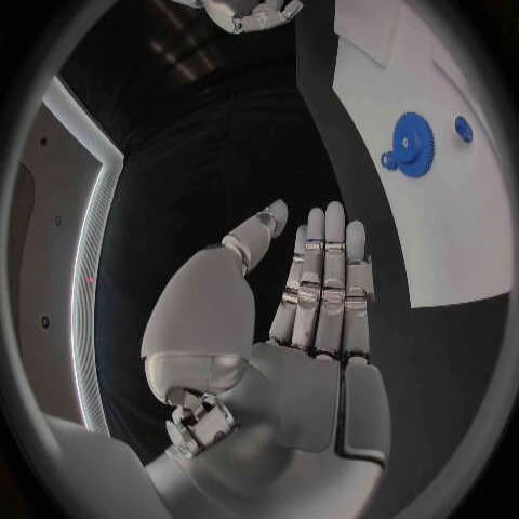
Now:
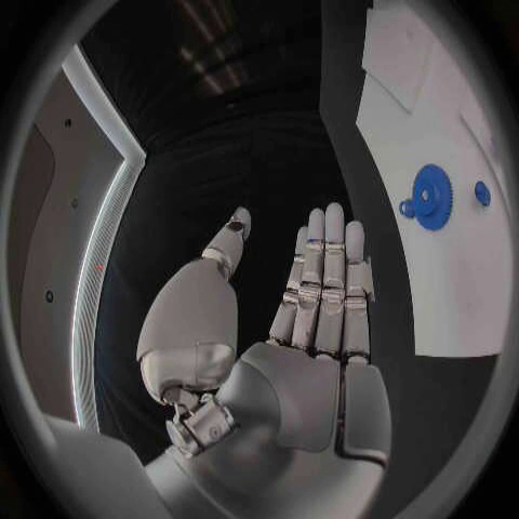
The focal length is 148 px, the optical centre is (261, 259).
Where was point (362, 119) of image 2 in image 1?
[338, 82]
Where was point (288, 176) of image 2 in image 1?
[269, 153]
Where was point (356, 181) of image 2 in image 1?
[337, 145]
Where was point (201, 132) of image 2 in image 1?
[178, 122]
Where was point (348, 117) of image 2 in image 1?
[324, 83]
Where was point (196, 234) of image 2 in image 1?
[182, 224]
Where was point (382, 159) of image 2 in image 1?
[360, 118]
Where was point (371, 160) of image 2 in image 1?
[350, 121]
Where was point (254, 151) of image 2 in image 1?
[233, 133]
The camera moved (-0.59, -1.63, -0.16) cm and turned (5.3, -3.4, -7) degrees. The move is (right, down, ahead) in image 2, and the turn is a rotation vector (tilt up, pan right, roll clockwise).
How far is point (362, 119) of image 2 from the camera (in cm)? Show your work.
Same point in image 1: (338, 82)
Lens distortion: too large to triangulate
Estimated depth ≈ 20.0 cm
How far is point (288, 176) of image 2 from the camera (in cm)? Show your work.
Same point in image 1: (269, 153)
Lens distortion: too large to triangulate
Estimated depth ≈ 72.9 cm
